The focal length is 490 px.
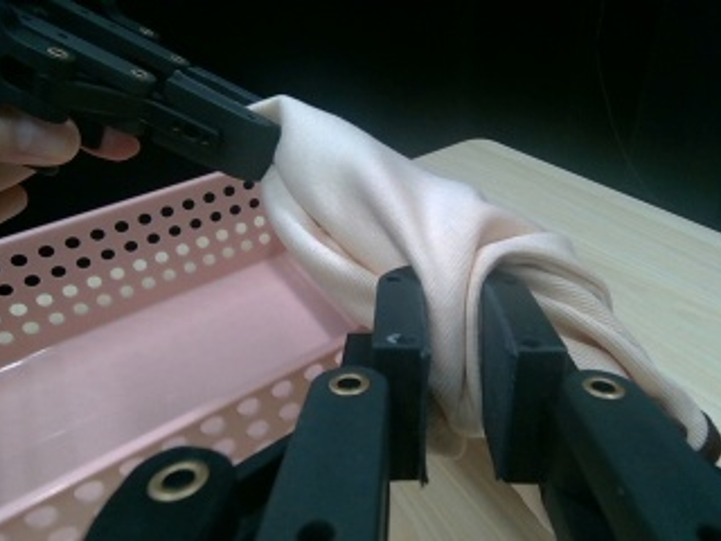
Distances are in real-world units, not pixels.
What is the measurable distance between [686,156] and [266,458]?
63.46 inches

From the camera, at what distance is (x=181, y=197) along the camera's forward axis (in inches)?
14.01

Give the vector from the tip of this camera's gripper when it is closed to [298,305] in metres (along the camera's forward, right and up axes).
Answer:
(0.243, -0.061, -0.018)

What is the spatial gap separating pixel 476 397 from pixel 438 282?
23 mm

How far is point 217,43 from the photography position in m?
0.857

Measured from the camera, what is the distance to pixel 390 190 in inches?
4.43

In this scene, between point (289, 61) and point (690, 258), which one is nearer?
point (690, 258)

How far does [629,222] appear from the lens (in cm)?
40.6

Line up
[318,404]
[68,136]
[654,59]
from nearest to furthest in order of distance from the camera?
[318,404] < [68,136] < [654,59]

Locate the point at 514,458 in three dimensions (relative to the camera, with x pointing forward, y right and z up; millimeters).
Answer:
(74, 24, -29)

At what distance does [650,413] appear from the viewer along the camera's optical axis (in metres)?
0.059

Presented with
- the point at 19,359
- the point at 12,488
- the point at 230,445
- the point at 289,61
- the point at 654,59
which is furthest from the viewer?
the point at 654,59

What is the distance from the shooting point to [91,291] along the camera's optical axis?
0.351 meters

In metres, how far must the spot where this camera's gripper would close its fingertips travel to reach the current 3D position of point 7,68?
0.141

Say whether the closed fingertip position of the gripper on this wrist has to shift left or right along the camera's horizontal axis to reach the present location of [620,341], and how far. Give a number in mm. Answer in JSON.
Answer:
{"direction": "right", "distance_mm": 30}

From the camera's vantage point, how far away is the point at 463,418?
0.091 m

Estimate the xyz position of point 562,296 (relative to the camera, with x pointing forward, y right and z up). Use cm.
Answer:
(9.3, 4.0, -0.5)

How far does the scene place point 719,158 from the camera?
1.272 m

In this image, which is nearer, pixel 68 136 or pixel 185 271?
pixel 68 136

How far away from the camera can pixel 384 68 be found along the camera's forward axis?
3.617ft

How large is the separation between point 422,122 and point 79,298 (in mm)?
1030

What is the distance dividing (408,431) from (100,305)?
1.124 ft

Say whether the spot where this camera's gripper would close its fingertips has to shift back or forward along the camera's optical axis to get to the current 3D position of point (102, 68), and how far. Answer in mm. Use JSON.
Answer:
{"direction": "forward", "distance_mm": 46}

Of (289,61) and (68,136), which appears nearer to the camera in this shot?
(68,136)

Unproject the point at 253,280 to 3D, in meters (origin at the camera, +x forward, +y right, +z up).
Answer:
(0.386, -0.081, -0.008)

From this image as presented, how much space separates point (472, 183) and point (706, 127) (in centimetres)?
115.7

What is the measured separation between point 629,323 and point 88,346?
1.200 feet
